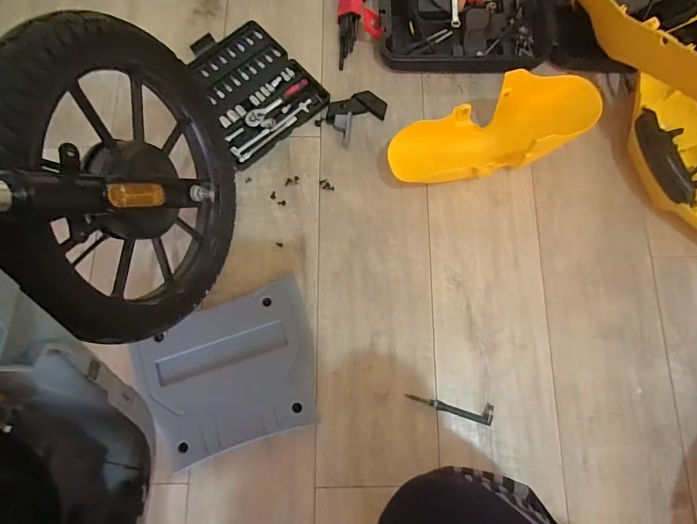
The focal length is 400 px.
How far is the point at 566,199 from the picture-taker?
73.2 cm

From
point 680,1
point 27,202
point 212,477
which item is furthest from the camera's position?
point 680,1

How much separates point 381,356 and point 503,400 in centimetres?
21.7

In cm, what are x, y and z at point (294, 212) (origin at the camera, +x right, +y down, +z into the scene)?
(-9.8, -9.0, 73.9)

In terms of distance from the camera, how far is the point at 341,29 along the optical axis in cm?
80.9

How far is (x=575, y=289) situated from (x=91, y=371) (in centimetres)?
71.1

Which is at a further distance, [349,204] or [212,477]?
[349,204]

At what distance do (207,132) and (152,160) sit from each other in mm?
124

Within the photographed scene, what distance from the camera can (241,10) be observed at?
0.840 m

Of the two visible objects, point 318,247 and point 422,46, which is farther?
point 422,46

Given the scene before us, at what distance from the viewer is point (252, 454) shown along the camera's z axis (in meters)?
0.632

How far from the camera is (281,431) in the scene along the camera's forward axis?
2.105 feet

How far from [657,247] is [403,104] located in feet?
1.776

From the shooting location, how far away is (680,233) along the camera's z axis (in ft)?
2.339

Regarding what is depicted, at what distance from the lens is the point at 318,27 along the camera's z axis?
83.2 cm

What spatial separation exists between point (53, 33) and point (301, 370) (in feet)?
1.692

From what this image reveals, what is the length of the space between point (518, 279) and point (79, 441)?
69.0 centimetres

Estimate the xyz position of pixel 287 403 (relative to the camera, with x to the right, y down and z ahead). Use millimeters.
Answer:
(-97, 229, 643)

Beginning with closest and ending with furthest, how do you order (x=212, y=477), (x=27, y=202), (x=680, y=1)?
(x=27, y=202) < (x=212, y=477) < (x=680, y=1)

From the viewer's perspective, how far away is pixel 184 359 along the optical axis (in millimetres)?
667

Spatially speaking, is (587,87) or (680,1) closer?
(587,87)

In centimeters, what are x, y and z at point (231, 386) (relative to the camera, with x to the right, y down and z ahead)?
(-19.0, 20.5, 65.6)

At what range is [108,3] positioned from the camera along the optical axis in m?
0.849
